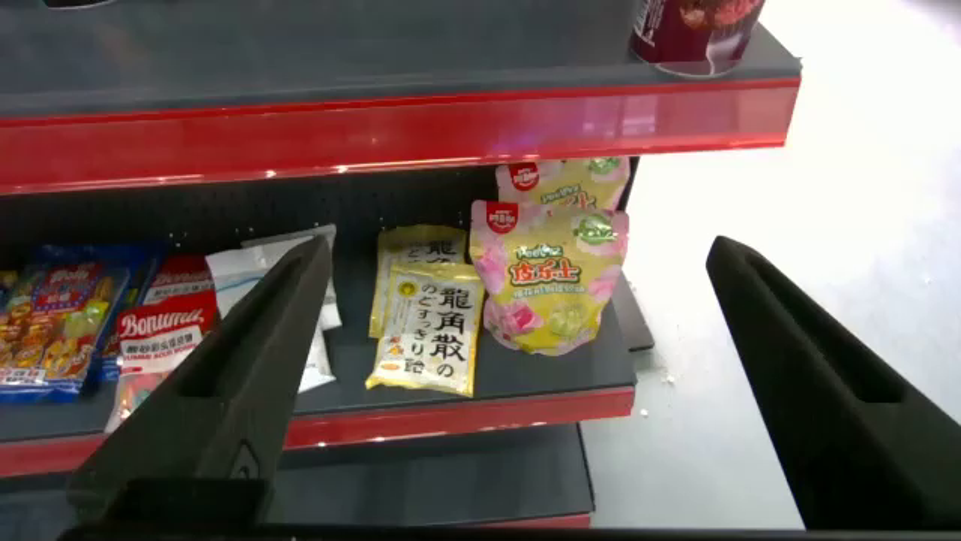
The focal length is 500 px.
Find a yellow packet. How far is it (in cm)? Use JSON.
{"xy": [433, 307], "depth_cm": 65.0}
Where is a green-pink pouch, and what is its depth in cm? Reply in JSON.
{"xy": [554, 257], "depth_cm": 54.0}
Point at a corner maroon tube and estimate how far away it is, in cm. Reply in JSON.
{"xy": [694, 30], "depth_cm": 25.7}
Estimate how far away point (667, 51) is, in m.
0.270
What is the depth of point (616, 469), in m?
1.013
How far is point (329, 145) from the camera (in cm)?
27.2
